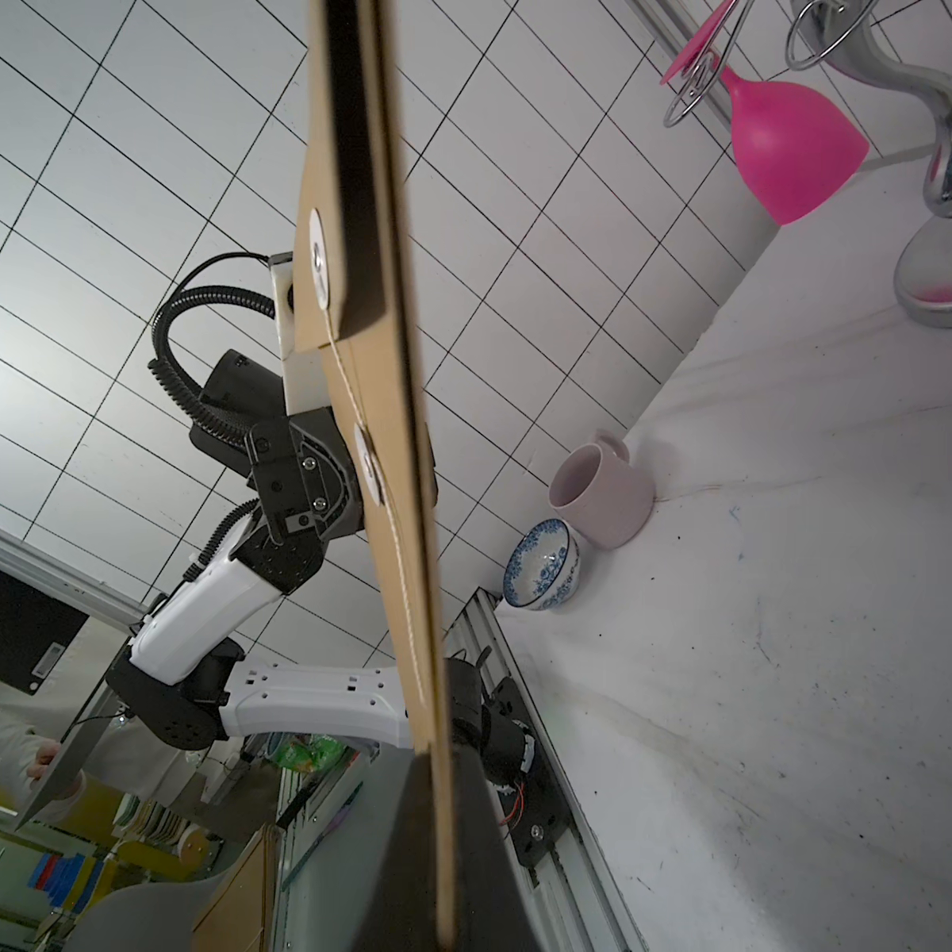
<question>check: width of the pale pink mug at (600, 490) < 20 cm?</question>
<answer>Yep.</answer>
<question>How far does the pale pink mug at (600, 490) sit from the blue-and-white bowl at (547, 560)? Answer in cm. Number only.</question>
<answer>14.1</answer>
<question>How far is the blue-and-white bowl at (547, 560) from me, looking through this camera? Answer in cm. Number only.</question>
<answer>72.4</answer>
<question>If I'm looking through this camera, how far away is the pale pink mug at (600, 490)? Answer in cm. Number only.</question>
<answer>62.5</answer>
